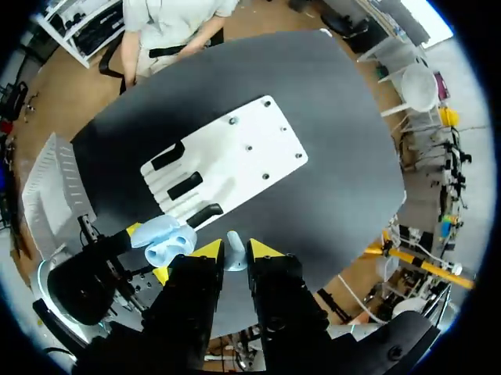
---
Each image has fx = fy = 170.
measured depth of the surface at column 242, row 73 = 30.5 cm
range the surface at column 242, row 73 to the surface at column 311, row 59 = 21.3 cm
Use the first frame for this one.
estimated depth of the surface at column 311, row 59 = 32.6 cm
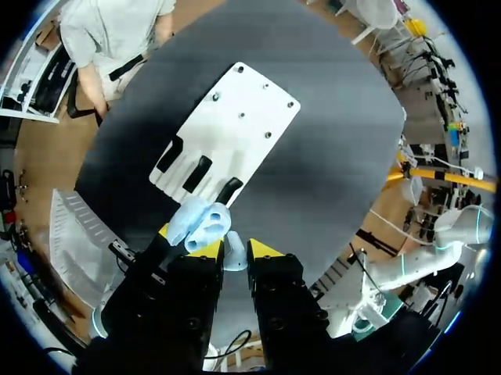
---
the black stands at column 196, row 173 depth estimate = 27.1 cm
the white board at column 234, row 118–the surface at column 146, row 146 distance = 18.2 cm
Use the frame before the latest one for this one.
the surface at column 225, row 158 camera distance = 29.7 cm
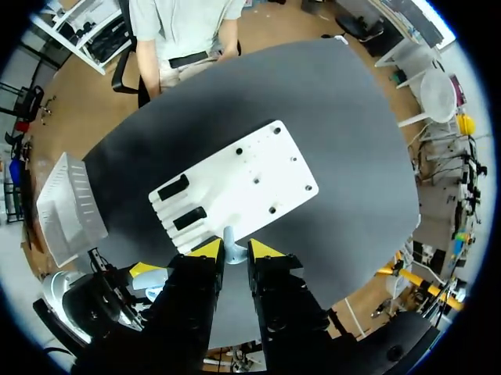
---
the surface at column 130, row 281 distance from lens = 13.1 cm
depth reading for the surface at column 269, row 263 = 8.2 cm
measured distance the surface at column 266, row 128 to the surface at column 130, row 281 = 31.6 cm
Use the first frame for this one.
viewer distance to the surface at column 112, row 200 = 27.7 cm
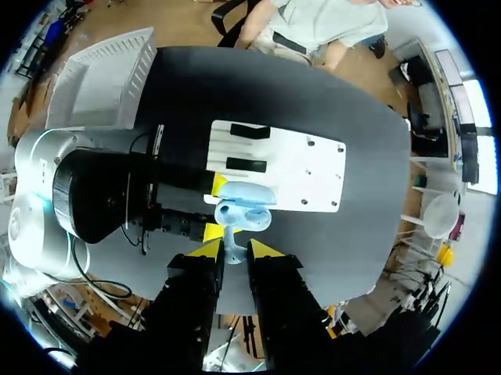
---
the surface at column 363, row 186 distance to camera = 34.6 cm
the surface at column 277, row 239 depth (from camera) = 33.5 cm
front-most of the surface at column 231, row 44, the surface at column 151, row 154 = the surface at column 151, row 154
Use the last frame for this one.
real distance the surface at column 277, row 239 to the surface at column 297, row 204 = 8.7 cm
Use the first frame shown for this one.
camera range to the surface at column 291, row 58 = 31.8 cm
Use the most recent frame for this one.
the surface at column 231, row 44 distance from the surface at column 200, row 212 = 80.4 cm
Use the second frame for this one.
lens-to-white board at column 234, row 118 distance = 28.8 cm
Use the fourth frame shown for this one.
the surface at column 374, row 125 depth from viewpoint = 33.4 cm
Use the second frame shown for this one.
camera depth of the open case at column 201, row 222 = 13.0 cm
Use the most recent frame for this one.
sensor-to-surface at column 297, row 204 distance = 32.4 cm
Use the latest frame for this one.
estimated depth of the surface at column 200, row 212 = 31.5 cm
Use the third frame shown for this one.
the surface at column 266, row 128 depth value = 29.3 cm
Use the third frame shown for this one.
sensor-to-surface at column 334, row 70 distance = 30.2 cm
